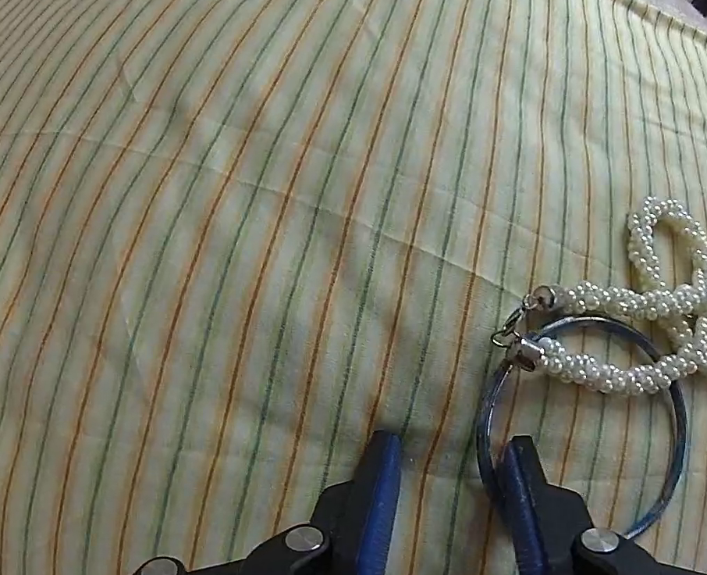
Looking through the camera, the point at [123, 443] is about 11cm away.
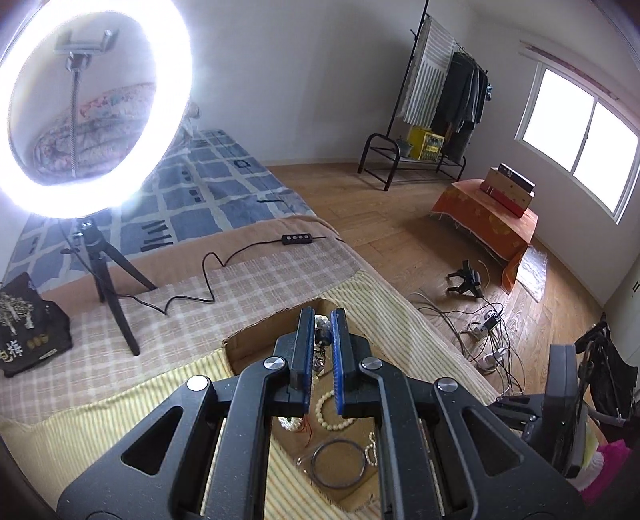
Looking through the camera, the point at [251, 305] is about 39cm away.
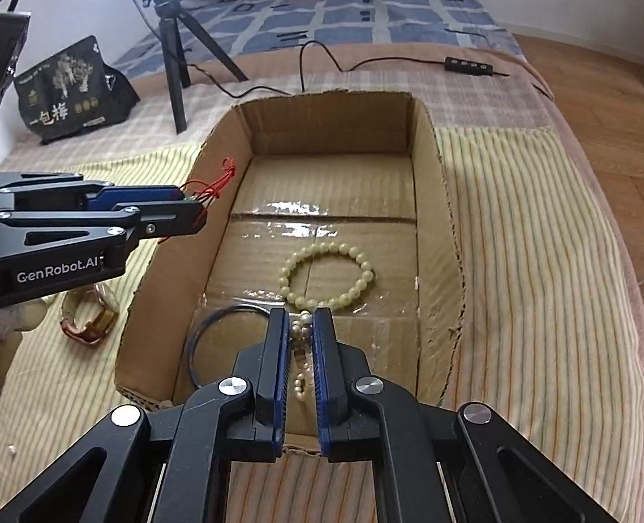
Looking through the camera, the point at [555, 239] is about 23cm away.
